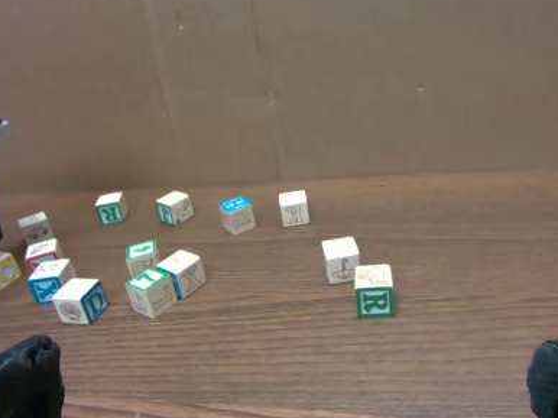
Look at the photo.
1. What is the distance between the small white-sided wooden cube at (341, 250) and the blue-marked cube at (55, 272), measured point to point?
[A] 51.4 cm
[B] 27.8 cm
B
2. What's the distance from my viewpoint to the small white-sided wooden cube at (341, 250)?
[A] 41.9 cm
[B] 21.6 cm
A
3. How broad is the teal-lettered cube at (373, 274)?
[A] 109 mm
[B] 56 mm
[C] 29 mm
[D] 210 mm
C
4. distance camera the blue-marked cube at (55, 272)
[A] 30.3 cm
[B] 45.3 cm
B
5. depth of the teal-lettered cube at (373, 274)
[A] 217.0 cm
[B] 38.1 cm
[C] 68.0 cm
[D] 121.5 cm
B
